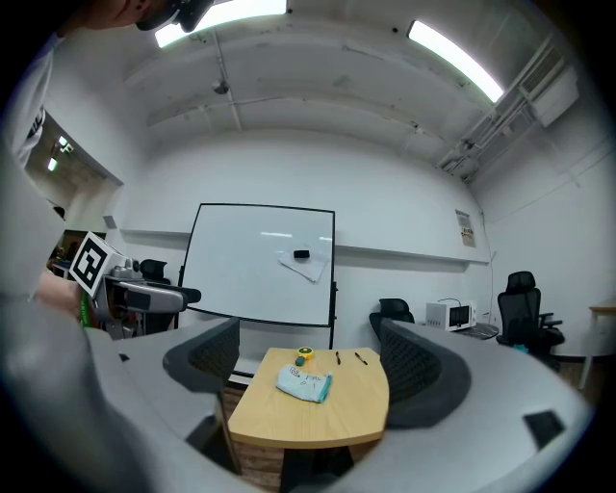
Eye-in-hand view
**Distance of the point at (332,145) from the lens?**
158.0 cm from the camera.

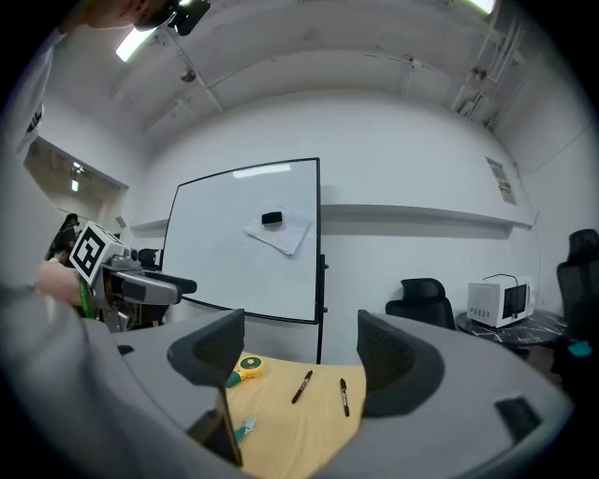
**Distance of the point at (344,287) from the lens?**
87.8 cm from the camera.

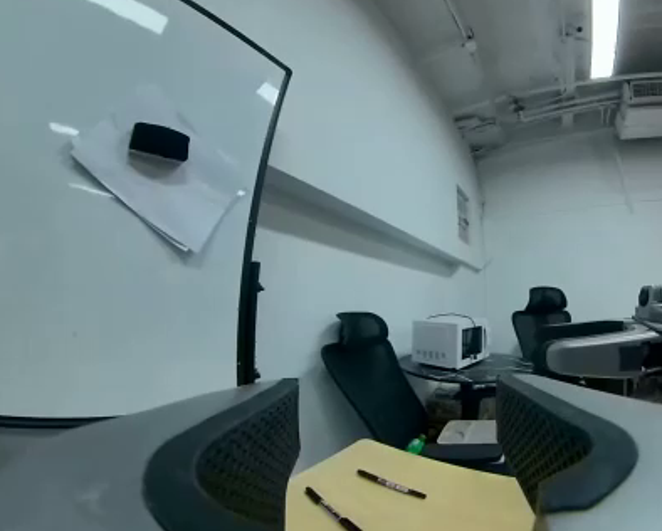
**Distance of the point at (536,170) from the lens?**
226.5 cm from the camera.

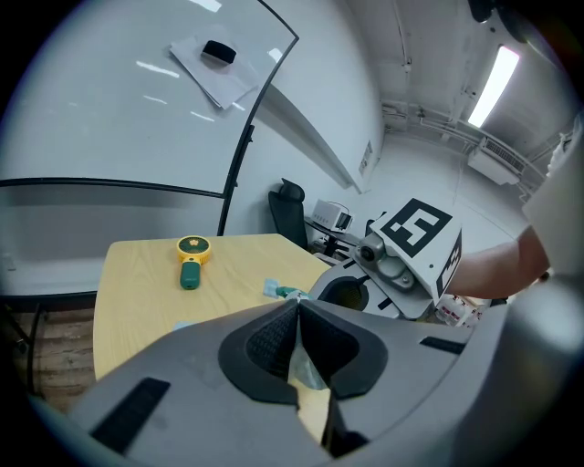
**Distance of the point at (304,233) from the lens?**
130.2 cm from the camera.

